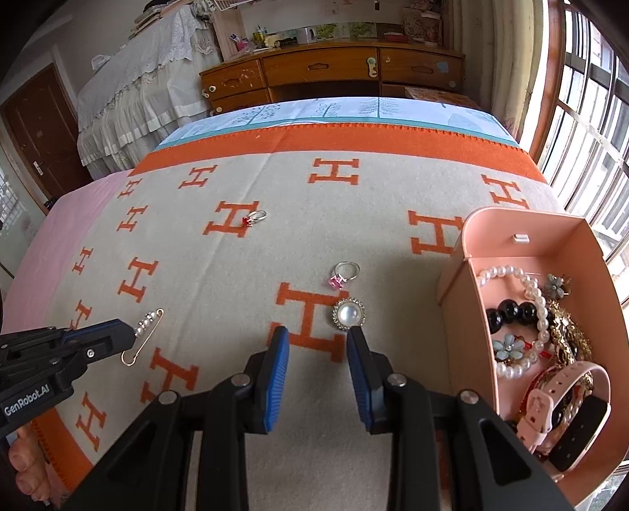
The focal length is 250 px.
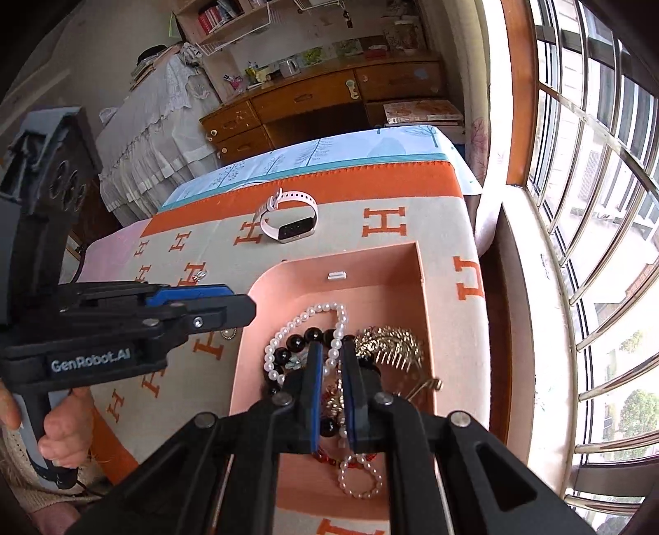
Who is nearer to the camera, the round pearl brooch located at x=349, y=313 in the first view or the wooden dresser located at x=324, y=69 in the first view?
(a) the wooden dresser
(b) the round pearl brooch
(b) the round pearl brooch
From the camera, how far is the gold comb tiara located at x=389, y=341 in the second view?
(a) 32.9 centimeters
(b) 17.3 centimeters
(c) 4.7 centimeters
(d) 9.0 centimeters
(b) 17.3 centimeters
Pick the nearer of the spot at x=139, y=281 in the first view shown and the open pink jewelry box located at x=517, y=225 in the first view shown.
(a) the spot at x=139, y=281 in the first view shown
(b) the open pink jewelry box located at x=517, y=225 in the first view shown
(b) the open pink jewelry box located at x=517, y=225 in the first view shown
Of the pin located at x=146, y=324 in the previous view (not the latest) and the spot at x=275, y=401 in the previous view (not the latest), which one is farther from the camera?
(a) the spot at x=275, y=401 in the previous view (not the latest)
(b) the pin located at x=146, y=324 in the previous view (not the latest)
(b) the pin located at x=146, y=324 in the previous view (not the latest)
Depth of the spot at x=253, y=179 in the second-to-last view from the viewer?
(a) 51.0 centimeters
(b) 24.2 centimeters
(b) 24.2 centimeters
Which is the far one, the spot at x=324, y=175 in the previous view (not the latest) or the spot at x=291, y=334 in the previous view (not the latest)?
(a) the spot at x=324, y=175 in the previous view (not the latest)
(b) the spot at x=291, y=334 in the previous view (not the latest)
(a) the spot at x=324, y=175 in the previous view (not the latest)
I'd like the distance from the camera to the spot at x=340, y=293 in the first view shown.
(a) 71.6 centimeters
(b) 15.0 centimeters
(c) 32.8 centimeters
(b) 15.0 centimeters
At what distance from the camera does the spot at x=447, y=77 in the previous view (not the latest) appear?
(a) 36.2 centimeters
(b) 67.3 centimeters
(b) 67.3 centimeters
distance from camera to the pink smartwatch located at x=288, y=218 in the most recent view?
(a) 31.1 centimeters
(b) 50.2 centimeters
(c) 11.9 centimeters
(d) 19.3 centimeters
(a) 31.1 centimeters
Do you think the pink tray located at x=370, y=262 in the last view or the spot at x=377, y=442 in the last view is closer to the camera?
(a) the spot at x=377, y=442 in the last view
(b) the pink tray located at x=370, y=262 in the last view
(a) the spot at x=377, y=442 in the last view
